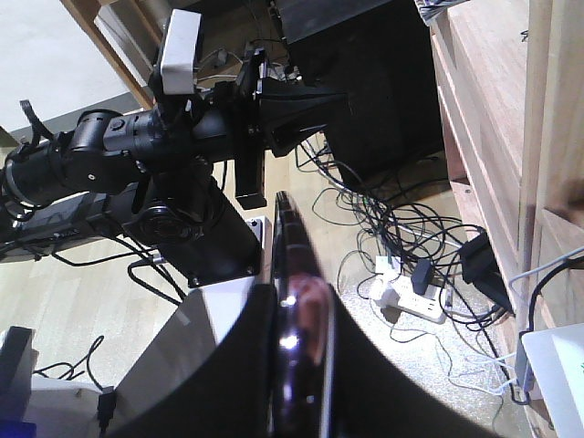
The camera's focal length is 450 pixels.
what is distance of the spot at pixel (114, 66) to the camera
A) 2.4 feet B) 3.8 feet C) 6.2 feet
Answer: C
What is the direct line distance between the spot at pixel (406, 60) and the spot at pixel (473, 182)?
A) 0.4 feet B) 0.2 feet C) 0.8 feet D) 1.6 feet
Answer: D
Let me know the depth of the spot at pixel (22, 132).
A) 15.6 feet B) 7.9 feet C) 30.7 feet D) 60.6 feet
Answer: B
Find the distance between the spot at pixel (315, 381) and the camera.
A) 0.3 feet B) 0.5 feet C) 1.1 feet
Answer: A
Is the spot at pixel (406, 60) nearer than 9 feet to the camera or not?
A) Yes B) No
Answer: A
I want to know how far the spot at pixel (349, 304) is from the camera.
A) 6.8 feet B) 4.3 feet
Answer: B
